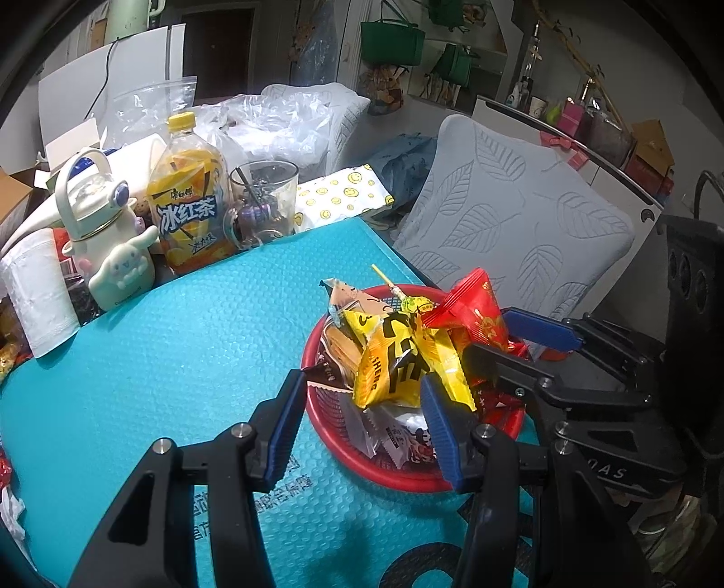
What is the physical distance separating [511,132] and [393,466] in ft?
5.301

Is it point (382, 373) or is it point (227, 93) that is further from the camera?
point (227, 93)

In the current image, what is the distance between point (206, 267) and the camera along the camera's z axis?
0.929 ft

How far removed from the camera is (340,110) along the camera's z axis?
0.438 m

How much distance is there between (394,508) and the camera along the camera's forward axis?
175 millimetres

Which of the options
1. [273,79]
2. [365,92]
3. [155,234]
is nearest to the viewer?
[155,234]

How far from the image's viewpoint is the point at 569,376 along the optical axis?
3.918 ft

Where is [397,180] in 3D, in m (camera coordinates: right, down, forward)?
(0.202, -0.705, 1.438)

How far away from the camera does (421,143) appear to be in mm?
1498

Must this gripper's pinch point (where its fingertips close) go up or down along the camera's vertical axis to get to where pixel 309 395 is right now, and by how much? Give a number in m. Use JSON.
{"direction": "down", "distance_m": 0.024}

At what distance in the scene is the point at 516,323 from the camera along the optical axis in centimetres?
16.4

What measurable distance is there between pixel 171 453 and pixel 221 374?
0.177 metres

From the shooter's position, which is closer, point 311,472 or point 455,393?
point 455,393

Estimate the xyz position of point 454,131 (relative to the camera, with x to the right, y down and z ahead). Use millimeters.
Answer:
(194, -362, 468)

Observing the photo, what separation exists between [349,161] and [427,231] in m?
0.219

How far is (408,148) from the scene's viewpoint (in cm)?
147.4

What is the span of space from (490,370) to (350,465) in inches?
3.86

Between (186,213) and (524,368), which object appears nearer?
(524,368)

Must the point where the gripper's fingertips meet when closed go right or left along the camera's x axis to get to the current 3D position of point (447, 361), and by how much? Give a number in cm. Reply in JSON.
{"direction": "right", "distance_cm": 5.0}

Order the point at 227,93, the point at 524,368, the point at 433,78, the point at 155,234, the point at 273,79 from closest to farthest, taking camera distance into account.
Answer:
the point at 524,368, the point at 155,234, the point at 433,78, the point at 273,79, the point at 227,93

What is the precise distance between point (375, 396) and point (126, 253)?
10.83 inches

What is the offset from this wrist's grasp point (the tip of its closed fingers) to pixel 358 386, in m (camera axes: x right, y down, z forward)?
(-0.001, 0.005, 0.004)

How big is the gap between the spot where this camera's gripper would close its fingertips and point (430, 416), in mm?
41

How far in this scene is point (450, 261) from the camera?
54.7 centimetres

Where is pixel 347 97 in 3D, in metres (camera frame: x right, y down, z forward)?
(-0.029, -0.452, 0.477)

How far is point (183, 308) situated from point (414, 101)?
2.229m

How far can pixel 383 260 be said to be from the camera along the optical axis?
1.138 feet
